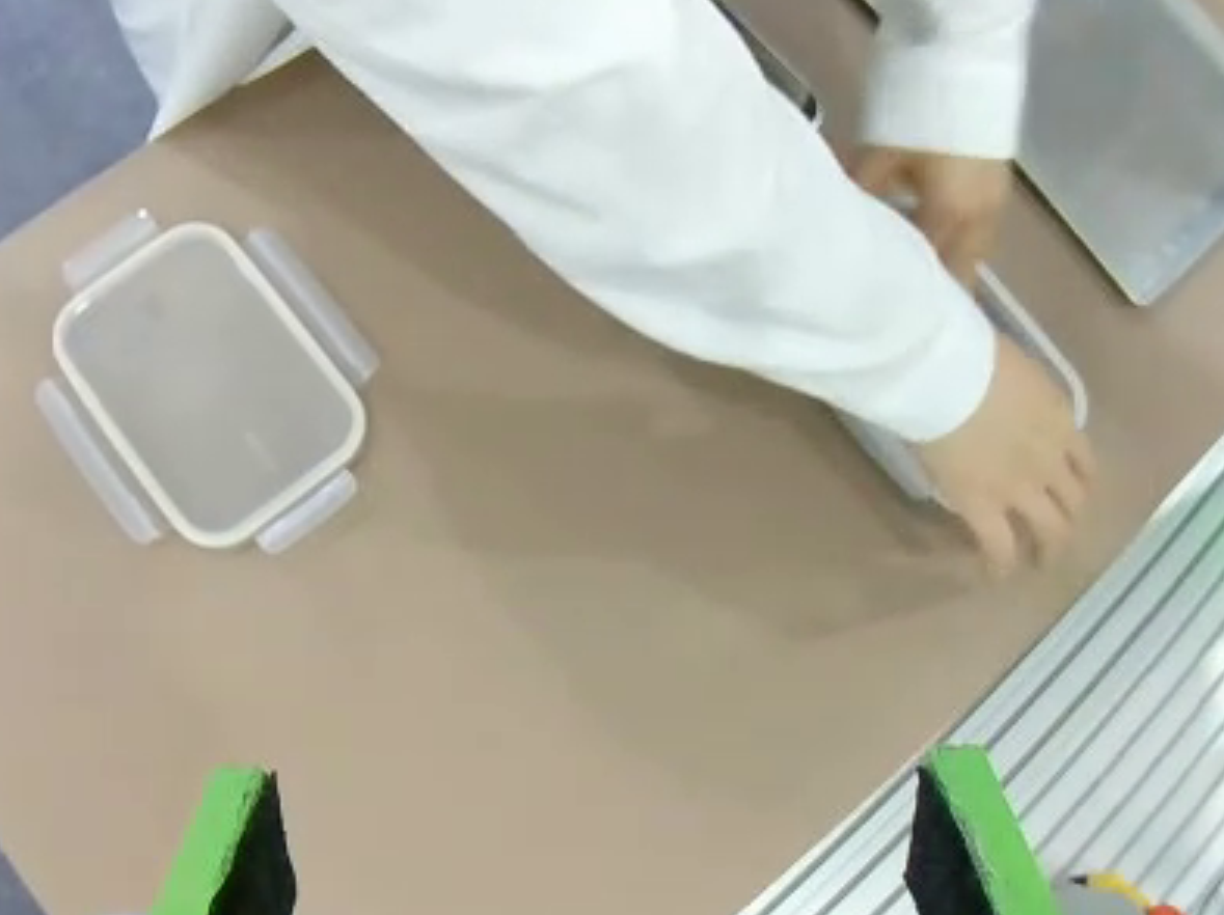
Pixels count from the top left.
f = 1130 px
Prompt: Would the lid at (197, 371) go between two walls 30cm apart? Answer yes or no.
Response: Yes.

Prompt: Compute the depth of the lid at (197, 371) in camera coordinates. (in cm) A rough figure will do.
Response: 62

